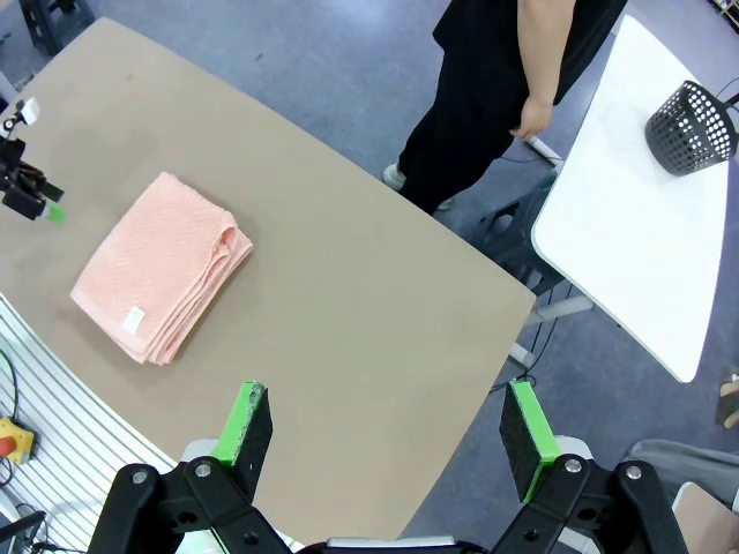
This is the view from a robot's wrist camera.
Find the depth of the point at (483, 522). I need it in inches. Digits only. 59.5
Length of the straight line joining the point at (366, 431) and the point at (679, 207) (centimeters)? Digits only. 101.5
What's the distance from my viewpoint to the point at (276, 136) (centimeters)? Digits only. 72.9
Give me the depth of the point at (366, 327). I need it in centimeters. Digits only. 68.5
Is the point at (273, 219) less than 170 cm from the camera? Yes.
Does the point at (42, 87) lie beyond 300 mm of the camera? Yes.
